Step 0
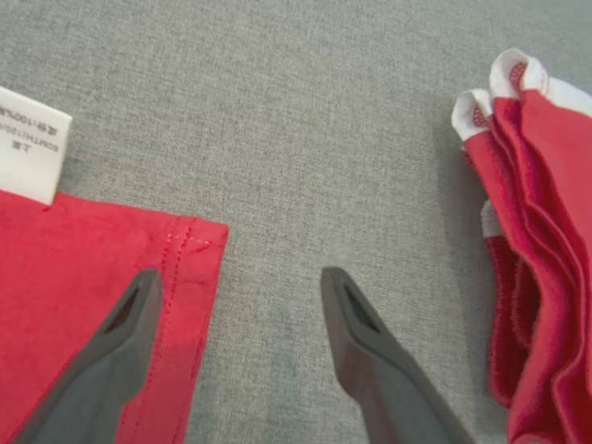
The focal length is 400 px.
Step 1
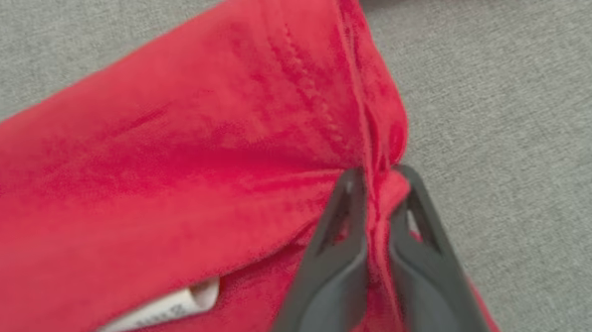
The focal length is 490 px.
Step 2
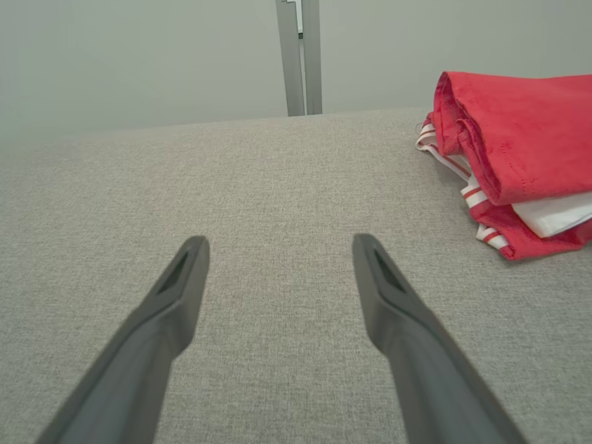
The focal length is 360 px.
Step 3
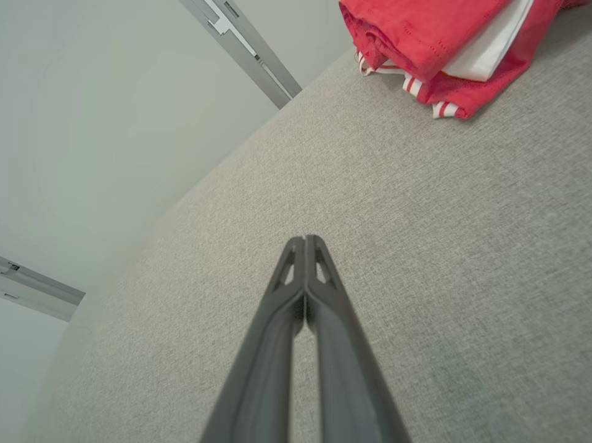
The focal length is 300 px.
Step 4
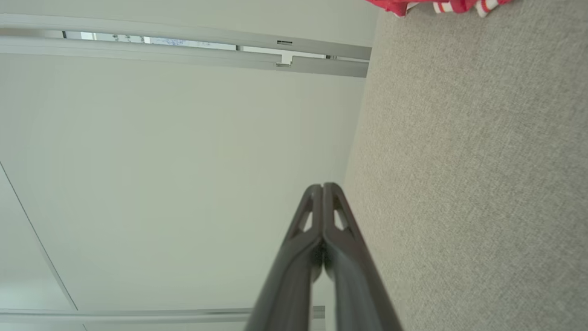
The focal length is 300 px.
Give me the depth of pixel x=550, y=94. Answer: Maybe 0.137 metres.
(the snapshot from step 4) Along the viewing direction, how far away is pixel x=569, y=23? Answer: That's 0.127 metres.
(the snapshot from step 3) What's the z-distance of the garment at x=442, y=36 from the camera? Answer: I'd say 0.179 metres.
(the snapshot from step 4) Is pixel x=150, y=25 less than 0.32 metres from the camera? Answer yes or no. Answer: No
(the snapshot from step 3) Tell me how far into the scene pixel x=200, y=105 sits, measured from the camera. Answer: It's roughly 0.722 metres from the lens.
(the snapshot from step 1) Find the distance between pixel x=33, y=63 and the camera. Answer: About 0.218 metres from the camera.
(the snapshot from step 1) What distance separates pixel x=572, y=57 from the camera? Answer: 0.189 metres.
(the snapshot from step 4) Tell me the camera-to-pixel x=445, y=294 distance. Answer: Looks like 0.214 metres.
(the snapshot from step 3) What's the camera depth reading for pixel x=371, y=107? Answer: The camera is 0.269 metres from pixel x=371, y=107.
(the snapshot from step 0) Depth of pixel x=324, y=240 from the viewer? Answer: I'd estimate 0.166 metres.
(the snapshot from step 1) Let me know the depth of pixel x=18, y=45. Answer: It's about 0.223 metres away.
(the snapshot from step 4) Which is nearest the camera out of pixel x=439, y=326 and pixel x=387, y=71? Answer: Pixel x=439, y=326 is closer to the camera.
